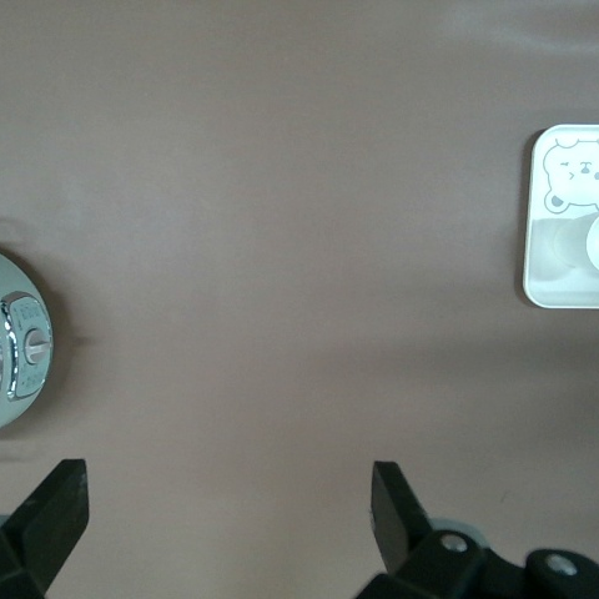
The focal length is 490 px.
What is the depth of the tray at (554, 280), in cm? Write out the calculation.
Real size ≈ 22.3 cm
Edge pixels: (589, 125), (589, 308)
Size in pixels = 308 − 125 = 183 px
Depth = focal length × real size / size in pixels = 490 × 22.3 / 183 = 59.7 cm
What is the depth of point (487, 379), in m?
0.621
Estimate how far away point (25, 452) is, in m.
0.651
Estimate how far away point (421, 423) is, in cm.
63.0
